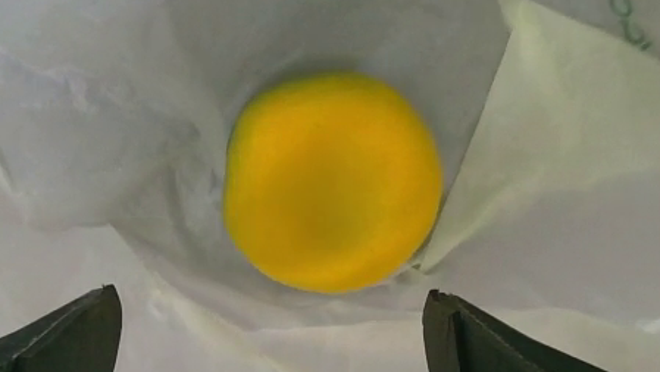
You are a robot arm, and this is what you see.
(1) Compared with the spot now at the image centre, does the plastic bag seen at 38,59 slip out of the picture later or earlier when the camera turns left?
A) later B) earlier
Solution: A
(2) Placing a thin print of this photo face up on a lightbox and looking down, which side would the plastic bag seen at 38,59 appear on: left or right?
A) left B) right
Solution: A
